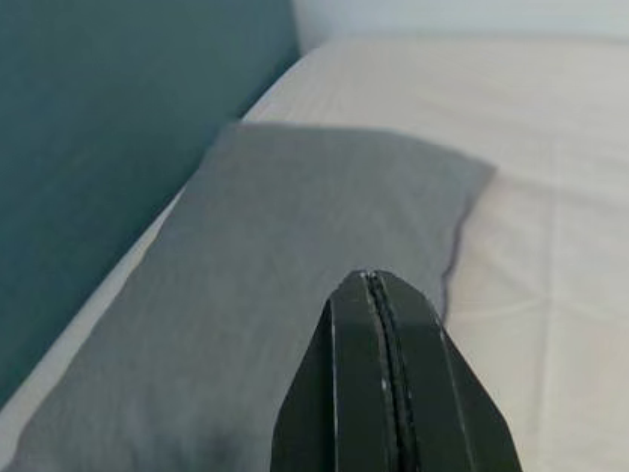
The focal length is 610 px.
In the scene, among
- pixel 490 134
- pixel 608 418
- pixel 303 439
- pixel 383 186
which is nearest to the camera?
pixel 303 439

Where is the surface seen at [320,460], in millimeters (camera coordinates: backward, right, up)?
(-71, 1, -25)

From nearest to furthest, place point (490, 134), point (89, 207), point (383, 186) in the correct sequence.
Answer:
point (383, 186) → point (89, 207) → point (490, 134)

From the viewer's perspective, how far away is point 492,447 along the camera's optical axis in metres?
0.073

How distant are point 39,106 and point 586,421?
0.467 meters

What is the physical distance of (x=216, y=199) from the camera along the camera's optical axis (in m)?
0.476

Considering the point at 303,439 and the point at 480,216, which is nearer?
the point at 303,439

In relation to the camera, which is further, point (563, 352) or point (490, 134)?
point (490, 134)

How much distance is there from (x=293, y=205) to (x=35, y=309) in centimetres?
25.4

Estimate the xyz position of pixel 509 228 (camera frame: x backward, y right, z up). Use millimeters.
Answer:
(-551, 175, 7)

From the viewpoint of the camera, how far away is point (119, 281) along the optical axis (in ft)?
1.906

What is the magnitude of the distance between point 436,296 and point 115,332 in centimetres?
22.6

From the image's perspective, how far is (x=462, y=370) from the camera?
3.20 inches

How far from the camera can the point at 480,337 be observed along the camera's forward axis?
0.466m

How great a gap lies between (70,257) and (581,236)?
0.456 metres

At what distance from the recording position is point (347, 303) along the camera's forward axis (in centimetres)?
9.2

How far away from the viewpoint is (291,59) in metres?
0.901

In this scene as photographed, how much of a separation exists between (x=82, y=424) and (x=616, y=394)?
0.344 metres

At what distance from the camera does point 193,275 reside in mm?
410

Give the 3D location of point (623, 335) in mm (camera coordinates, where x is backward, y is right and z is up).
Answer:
(-448, 226, -73)

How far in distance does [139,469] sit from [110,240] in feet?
0.971

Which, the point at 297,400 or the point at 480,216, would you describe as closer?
the point at 297,400

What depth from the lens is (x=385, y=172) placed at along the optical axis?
0.494 meters
